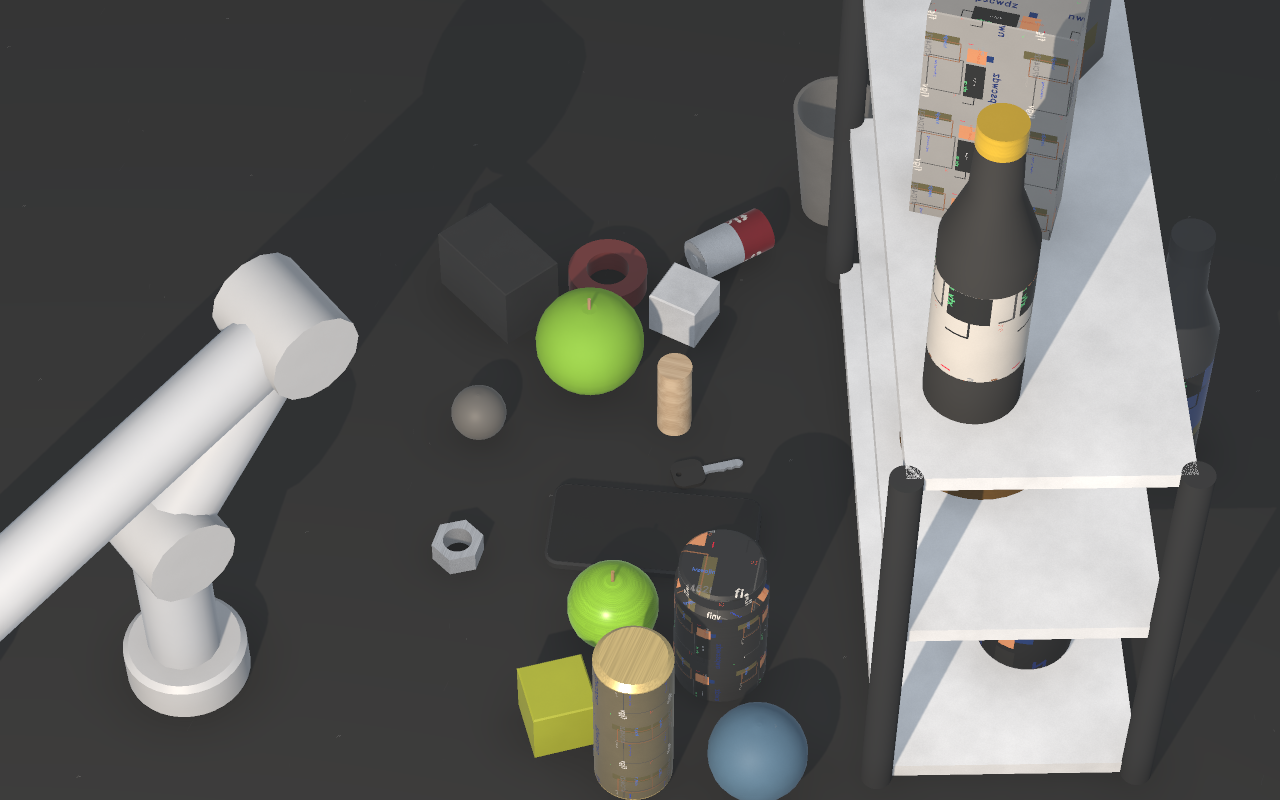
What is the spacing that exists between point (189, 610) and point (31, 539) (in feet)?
0.588

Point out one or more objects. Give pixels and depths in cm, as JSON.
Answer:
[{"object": "cube", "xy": [556, 705], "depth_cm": 221.5}, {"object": "jar", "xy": [721, 615], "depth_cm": 218.8}]

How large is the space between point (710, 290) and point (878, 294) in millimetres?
207

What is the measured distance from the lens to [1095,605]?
2.115 metres

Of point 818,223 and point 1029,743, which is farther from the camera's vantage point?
point 818,223

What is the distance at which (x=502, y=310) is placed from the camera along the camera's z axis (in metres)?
2.446

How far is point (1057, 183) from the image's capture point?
2.059m

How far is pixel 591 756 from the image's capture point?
2.243 meters

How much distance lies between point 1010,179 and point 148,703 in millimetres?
747

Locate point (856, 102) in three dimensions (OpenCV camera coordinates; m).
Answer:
(0.154, -0.211, 2.358)

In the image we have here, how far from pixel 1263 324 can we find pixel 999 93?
0.547m

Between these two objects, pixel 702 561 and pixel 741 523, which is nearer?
pixel 702 561

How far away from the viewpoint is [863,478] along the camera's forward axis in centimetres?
237.8

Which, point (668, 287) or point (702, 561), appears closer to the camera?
point (702, 561)

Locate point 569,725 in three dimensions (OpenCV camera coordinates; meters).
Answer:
(-0.047, 0.218, 2.222)

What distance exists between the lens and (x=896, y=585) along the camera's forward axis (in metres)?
2.046

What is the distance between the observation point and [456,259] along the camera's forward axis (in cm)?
246.4

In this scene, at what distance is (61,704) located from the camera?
2269mm
